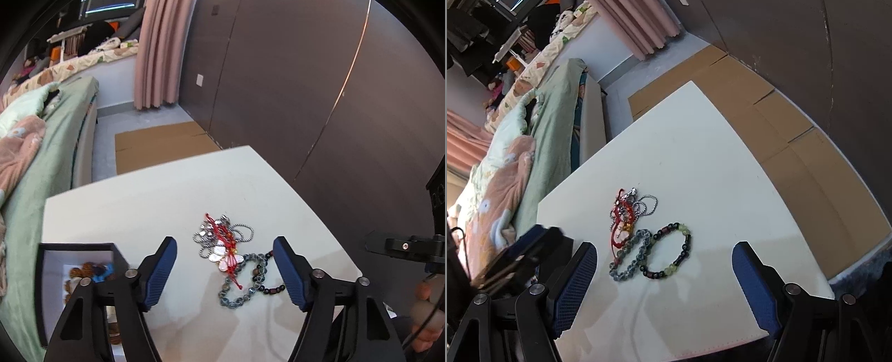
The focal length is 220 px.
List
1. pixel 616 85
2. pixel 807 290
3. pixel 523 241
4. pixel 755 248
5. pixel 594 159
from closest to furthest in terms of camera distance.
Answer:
pixel 807 290
pixel 755 248
pixel 523 241
pixel 594 159
pixel 616 85

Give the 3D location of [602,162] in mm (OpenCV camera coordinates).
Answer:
(-120, -33, 377)

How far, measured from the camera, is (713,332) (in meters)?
0.160

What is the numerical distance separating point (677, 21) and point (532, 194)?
5.235 feet

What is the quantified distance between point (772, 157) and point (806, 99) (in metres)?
0.245

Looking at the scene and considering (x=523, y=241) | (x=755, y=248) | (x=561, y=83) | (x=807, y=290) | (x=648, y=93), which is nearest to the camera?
(x=807, y=290)

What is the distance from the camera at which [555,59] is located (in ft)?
4.382

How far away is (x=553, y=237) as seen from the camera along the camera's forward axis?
0.561 ft

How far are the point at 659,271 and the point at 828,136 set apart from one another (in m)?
0.702

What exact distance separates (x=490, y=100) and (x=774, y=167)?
8.807 ft

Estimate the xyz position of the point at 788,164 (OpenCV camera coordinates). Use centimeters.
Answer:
(38.9, -5.8, 63.2)

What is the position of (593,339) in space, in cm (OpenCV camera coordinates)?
(-10.0, 21.0, 21.7)

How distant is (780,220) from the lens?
0.177 meters

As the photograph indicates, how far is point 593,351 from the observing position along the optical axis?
0.680 feet

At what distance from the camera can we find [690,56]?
49.06 inches

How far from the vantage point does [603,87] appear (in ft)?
5.478

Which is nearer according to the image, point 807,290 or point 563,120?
point 807,290

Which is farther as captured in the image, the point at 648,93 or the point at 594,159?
the point at 648,93

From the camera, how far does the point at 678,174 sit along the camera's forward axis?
270 millimetres

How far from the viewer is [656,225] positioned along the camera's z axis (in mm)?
254

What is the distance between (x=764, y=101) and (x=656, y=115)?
0.643 m

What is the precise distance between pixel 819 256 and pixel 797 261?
0.460 m

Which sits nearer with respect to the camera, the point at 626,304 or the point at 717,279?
the point at 717,279
